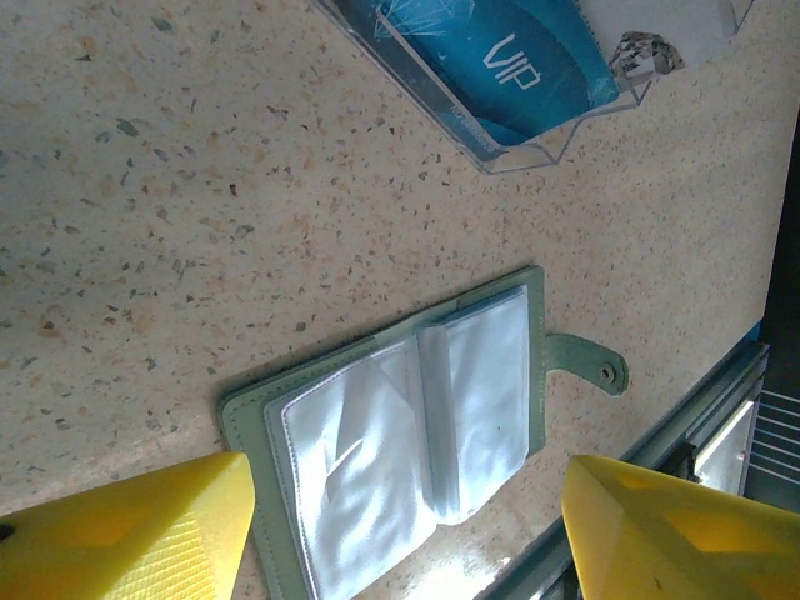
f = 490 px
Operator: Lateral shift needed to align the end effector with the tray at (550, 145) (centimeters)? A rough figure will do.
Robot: 7 centimeters to the right
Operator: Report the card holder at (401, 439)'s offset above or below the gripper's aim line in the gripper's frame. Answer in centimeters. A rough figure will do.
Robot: 6 centimeters down
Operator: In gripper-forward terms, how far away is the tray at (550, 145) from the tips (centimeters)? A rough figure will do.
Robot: 17 centimeters
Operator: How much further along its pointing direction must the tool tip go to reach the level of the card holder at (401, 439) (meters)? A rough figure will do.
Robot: 0.08 meters
